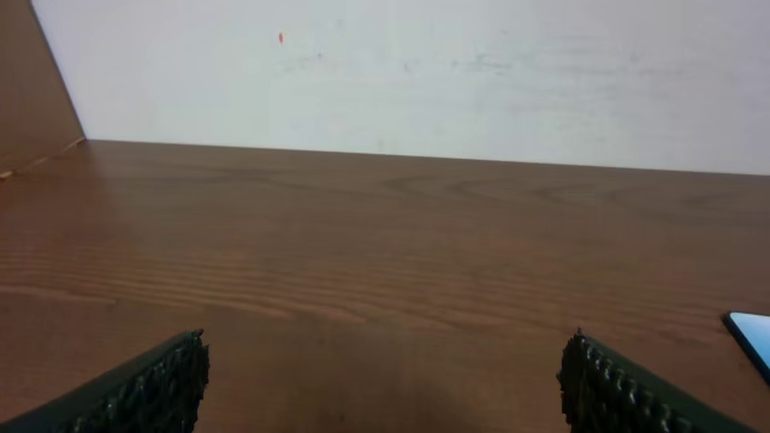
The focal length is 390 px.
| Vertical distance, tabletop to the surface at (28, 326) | 0.000 meters. |
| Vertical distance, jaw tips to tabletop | 0.165 meters. |
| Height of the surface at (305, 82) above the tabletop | 0.107 meters. |
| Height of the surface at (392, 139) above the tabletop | 0.026 meters. |
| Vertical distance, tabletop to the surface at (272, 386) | 0.000 meters. |
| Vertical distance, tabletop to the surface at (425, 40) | 0.170 meters. |
